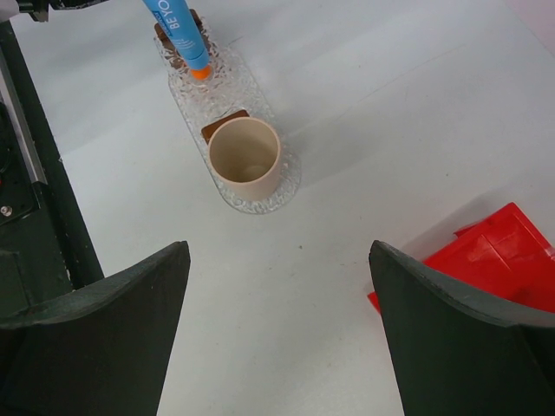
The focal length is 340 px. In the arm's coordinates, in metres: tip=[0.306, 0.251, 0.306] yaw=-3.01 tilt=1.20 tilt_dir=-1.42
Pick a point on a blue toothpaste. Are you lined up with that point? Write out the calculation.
Blue toothpaste: at (172, 13)
Spot straight below the gripper: (292, 293)
Error right in the image ≈ -0.109 m
Error up in the image ≈ 0.250 m
Image right, in the arm's axes = (cos(yaw), sin(yaw)) = (cos(-3.01), sin(-3.01)) = (-0.991, -0.131)
Image up, in the arm's axes = (-sin(yaw), cos(yaw)) = (0.131, -0.991)
Move = error right × image right + error up × image up = -0.109 × (-0.991, -0.131) + 0.250 × (0.131, -0.991) = (0.141, -0.233) m
Goal = tip + move = (0.306, 0.251) + (0.141, -0.233) = (0.447, 0.018) m
Distance to move = √(0.141² + (-0.233)²) = 0.272 m
Lined up (within 0.02 m)? 0.272 ≥ 0.02, so no
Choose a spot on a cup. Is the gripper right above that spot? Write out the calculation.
Cup: at (245, 145)
Spot straight below the gripper: (292, 293)
Error right in the image ≈ -0.053 m
Error up in the image ≈ 0.171 m
Image right, in the arm's axes = (cos(yaw), sin(yaw)) = (cos(-3.01), sin(-3.01)) = (-0.991, -0.131)
Image up, in the arm's axes = (-sin(yaw), cos(yaw)) = (0.131, -0.991)
Move = error right × image right + error up × image up = -0.053 × (-0.991, -0.131) + 0.171 × (0.131, -0.991) = (0.075, -0.163) m
Goal = tip + move = (0.306, 0.251) + (0.075, -0.163) = (0.381, 0.088) m
Distance to move = √(0.075² + (-0.163)²) = 0.179 m
Lined up (within 0.02 m)? 0.179 ≥ 0.02, so no
